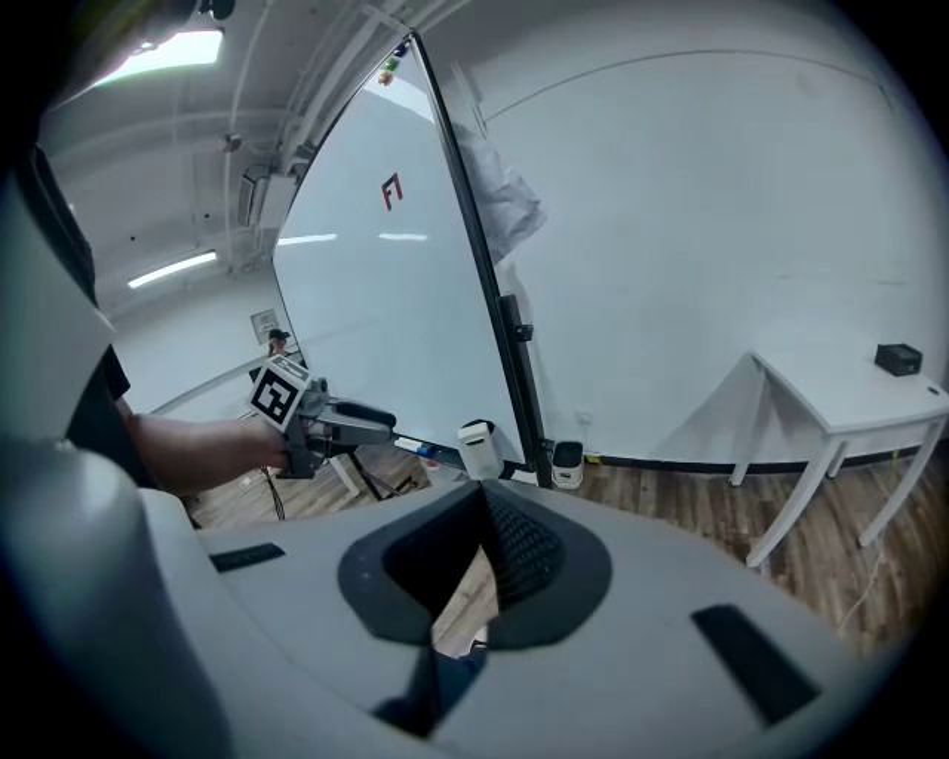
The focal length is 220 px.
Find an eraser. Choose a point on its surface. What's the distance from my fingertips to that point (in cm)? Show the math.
Where the fingertips would meet: pixel (463, 479), depth ≈ 10.7 cm
Eraser: pixel (479, 446), depth ≈ 39.3 cm
Forward = object depth - fingertip depth = 39.3 - 10.7 = 28.6 cm
Right of the fingertips ≈ 1.0 cm
Down from the fingertips ≈ 7.8 cm
Distance = √(forward² + right² + down²) = √(28.6² + 1.0² + 7.8²) = 29.7 cm
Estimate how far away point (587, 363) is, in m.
1.127
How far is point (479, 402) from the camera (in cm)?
41.9
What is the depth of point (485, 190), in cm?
27.2
